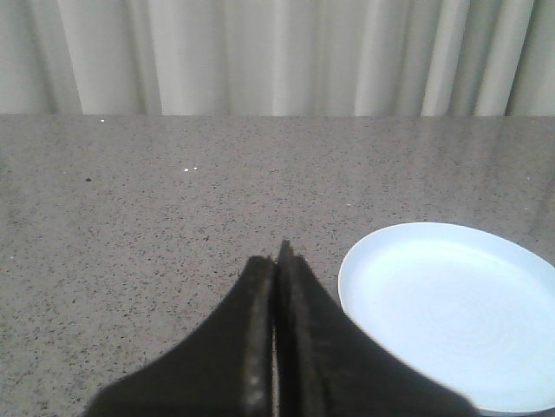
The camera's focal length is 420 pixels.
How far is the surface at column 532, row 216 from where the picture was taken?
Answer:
17.6 inches.
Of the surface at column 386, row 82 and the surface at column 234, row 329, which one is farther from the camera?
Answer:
The surface at column 386, row 82.
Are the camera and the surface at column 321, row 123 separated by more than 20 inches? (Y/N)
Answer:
Y.
